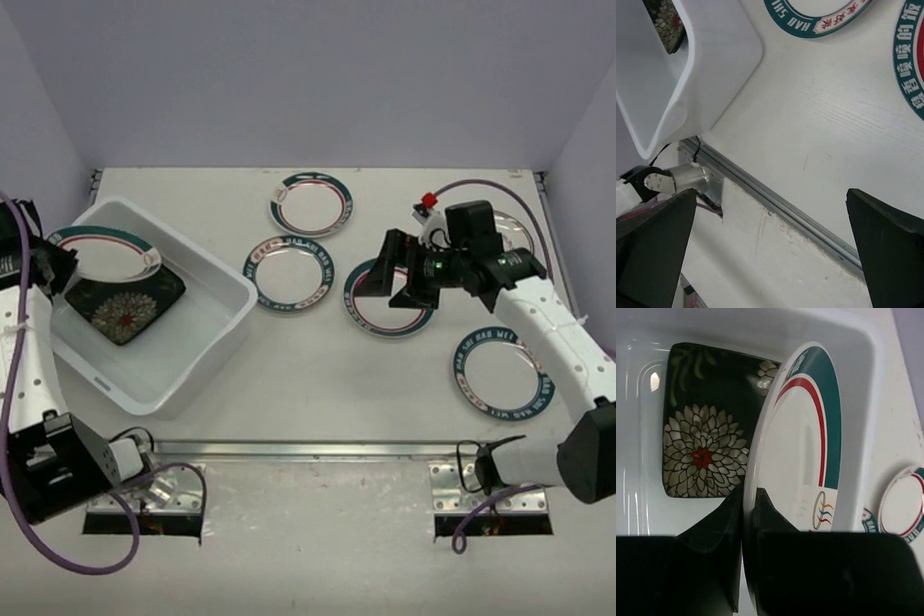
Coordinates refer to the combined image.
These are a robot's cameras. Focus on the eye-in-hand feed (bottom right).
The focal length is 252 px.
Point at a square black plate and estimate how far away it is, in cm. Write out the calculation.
Location: (702, 448)
Edge pixels: (697, 496), (726, 350)
Apparent span = √((726 - 697)² + (496 - 350)²) = 149 px
Actual span ≈ 18.7 cm
Depth = focal length × actual span / apparent span = 252 × 18.7 / 149 = 31.6 cm
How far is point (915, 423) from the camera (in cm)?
56.3
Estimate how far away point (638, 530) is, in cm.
33.3
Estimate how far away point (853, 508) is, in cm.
31.6
